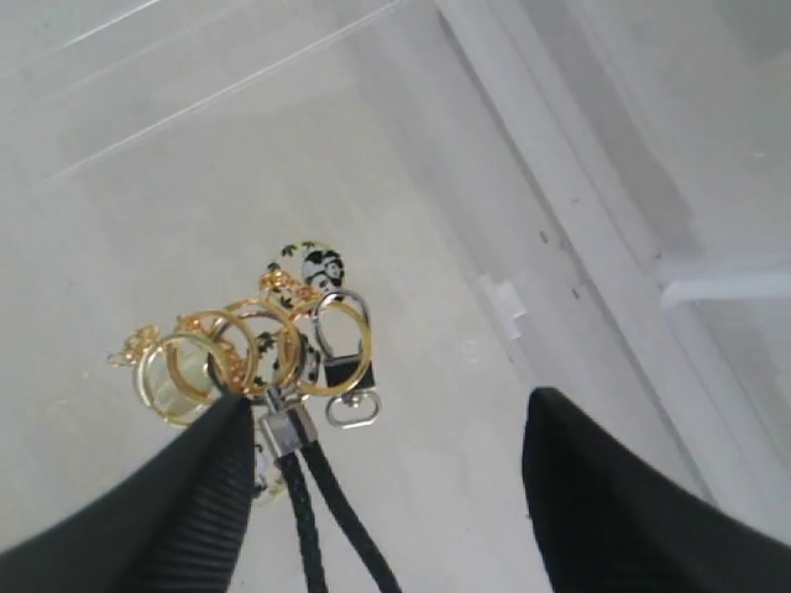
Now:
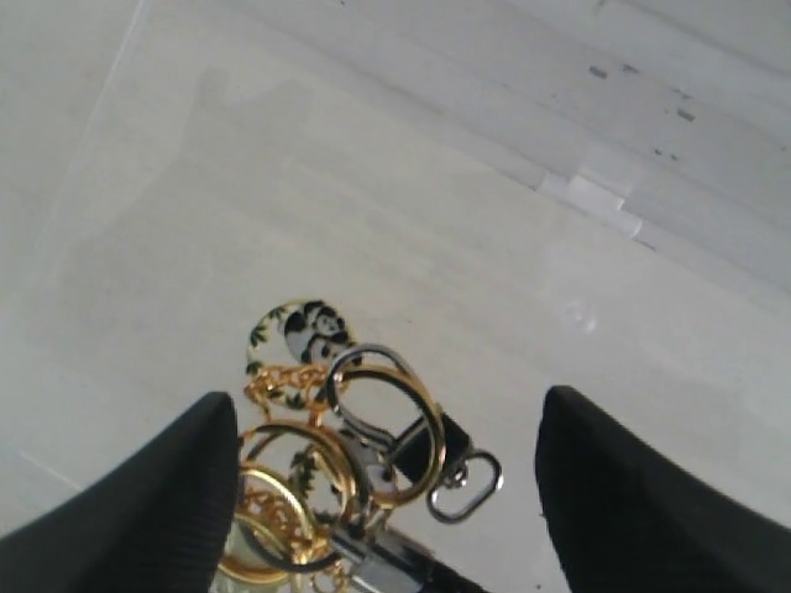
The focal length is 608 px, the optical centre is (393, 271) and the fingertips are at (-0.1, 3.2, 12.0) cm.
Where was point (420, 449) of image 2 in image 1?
[343, 370]
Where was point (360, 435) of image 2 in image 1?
[316, 342]
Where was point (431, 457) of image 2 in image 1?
[348, 380]
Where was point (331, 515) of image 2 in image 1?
[263, 381]
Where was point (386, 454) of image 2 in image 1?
[323, 361]
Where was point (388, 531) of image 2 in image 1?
[301, 406]
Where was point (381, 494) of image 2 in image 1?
[305, 384]
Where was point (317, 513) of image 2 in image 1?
[256, 374]
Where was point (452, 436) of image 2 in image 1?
[367, 376]
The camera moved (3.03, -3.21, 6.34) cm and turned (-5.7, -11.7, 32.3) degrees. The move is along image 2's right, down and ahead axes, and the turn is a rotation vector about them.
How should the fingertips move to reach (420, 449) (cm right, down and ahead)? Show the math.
Match in image 1: (343, 370)
Lens distortion: small
With the camera's turn undone = (343, 370) rotated by (5.7, 11.7, -32.3) degrees = (505, 290)
Parallax in y = 290 - 449 = -159 px
Pixels from centre = 290 - 271 = 19 px
Depth = (focal length × move down - pixels from centre × move ahead) / parallax = (608 × (-3.21) - 19 × 6.34) / (-159) = (-1951.68 - 120.46) / (-159) = -2072.14 / (-159) = 13.0 cm
Right of the camera = (x - centre x) × depth / focal length = (420 - 393) × 13.0 / 608 = 0.6 cm
Down from the camera = (y - centre y) × depth / focal length = (449 - 271) × 13.0 / 608 = 3.8 cm
Offset = (right, down, depth) - fingertips = (0.6, 3.8, 13.0) - (-0.1, 3.2, 12.0) = (0.7, 0.6, 1.0) cm
Would closing now pinch that exact spot? maybe
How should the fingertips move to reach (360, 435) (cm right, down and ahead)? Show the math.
Match in image 1: (316, 342)
Lens distortion: small
With the camera's turn undone = (316, 342) rotated by (5.7, 11.7, -32.3) degrees = (467, 280)
Parallax in y = 280 - 435 = -155 px
Pixels from centre = 280 - 271 = 9 px
Depth = (focal length × move down - pixels from centre × move ahead) / parallax = (608 × (-3.21) - 9 × 6.34) / (-155) = (-1951.68 - 57.06) / (-155) = -2008.74 / (-155) = 13.0 cm
Right of the camera = (x - centre x) × depth / focal length = (360 - 393) × 13.0 / 608 = -0.7 cm
Down from the camera = (y - centre y) × depth / focal length = (435 - 271) × 13.0 / 608 = 3.5 cm
Offset = (right, down, depth) - fingertips = (-0.7, 3.5, 13.0) - (-0.1, 3.2, 12.0) = (-0.6, 0.3, 1.0) cm
Would closing now pinch that exact spot? maybe
